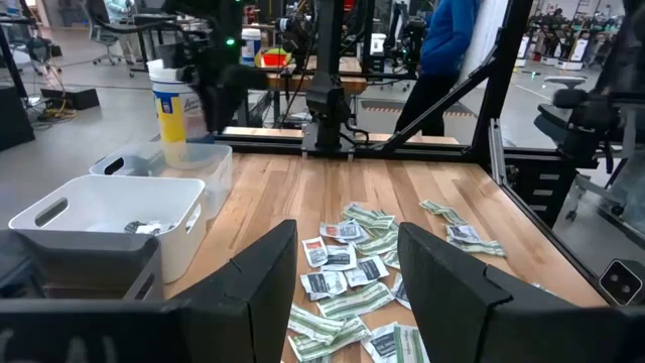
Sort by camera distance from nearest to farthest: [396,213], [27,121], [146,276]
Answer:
[146,276] < [396,213] < [27,121]

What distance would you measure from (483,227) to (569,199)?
233.5 centimetres

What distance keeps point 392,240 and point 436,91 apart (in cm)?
160.5

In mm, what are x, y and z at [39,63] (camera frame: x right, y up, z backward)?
(-3865, 1648, -4384)

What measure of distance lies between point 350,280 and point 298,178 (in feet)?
0.983

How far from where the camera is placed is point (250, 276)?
0.068 metres

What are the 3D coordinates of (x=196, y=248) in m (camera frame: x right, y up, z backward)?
(-0.180, -0.090, -0.456)

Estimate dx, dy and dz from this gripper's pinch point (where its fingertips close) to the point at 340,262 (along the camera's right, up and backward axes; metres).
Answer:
(0.011, -0.088, -0.338)

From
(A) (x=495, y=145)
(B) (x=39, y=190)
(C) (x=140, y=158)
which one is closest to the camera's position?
(C) (x=140, y=158)

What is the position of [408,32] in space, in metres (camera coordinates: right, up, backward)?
(0.520, 0.936, -2.004)

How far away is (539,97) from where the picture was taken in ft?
14.366

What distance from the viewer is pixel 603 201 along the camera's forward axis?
227.2cm

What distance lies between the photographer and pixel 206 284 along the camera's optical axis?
6.4 centimetres

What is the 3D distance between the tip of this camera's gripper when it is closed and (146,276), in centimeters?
28.7

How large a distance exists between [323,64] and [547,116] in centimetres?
223.8

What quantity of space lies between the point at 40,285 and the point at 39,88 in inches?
185.28

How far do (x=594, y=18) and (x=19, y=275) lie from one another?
6340 mm

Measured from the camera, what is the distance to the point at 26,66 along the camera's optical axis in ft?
14.083

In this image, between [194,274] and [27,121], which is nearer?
[194,274]

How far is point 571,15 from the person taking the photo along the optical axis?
15.135ft

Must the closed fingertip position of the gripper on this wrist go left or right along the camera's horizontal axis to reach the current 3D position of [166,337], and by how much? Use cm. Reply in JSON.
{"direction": "left", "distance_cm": 2.7}

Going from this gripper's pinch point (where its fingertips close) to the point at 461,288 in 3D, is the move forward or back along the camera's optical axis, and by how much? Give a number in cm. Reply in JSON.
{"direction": "back", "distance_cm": 4.1}

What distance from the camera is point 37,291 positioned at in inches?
14.95

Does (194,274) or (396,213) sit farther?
(396,213)

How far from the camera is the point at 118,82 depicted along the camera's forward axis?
474.9cm

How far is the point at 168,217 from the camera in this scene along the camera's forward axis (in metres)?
0.498

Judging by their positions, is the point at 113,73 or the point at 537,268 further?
the point at 113,73
